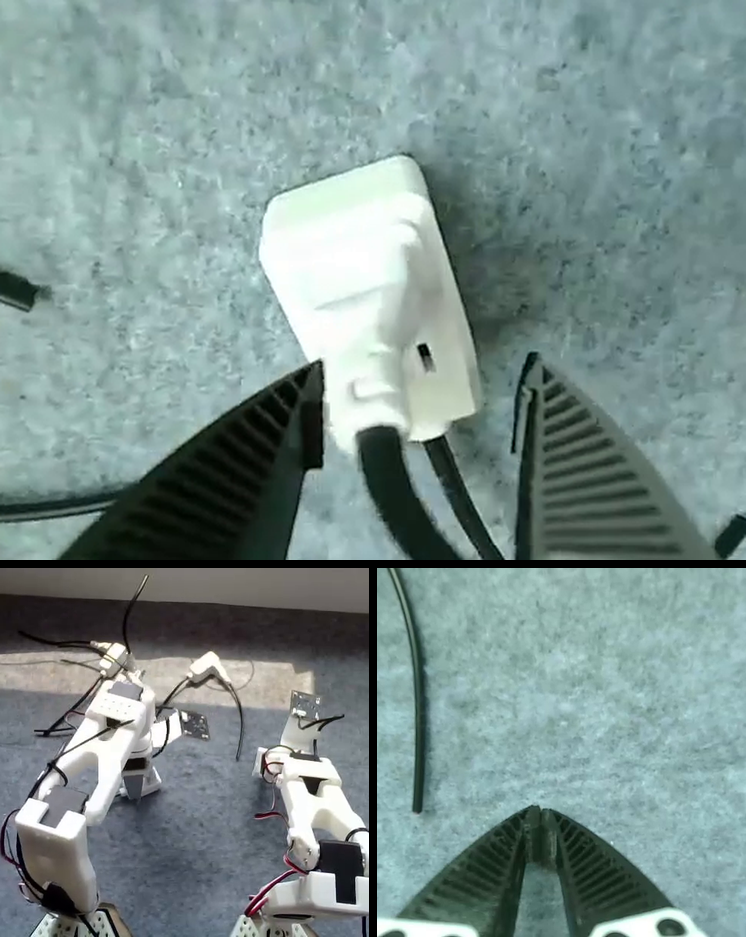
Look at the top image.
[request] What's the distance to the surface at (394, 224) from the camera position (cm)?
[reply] 11 cm
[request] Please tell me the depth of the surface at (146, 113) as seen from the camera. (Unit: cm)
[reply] 11 cm
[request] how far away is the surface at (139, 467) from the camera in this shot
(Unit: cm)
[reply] 14 cm
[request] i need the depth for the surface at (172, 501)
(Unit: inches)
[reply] 4 in
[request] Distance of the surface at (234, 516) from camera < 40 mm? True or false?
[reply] false
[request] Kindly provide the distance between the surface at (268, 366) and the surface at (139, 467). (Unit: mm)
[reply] 37 mm
